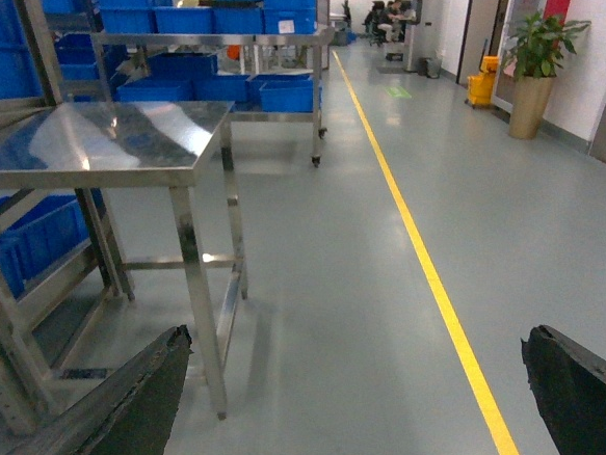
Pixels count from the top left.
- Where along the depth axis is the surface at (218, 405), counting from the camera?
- 1.18 m
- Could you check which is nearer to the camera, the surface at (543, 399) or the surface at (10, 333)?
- the surface at (543, 399)
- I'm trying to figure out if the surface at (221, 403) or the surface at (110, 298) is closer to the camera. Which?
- the surface at (221, 403)
